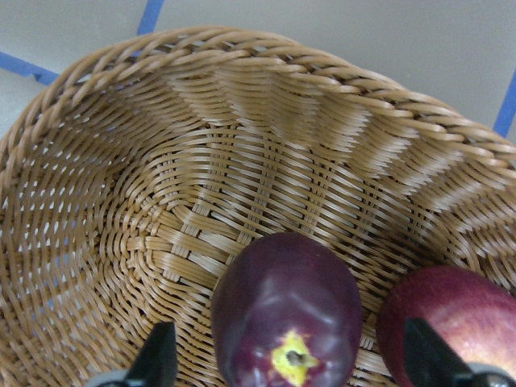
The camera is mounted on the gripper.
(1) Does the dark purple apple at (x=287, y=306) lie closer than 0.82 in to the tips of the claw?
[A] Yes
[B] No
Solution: [A] Yes
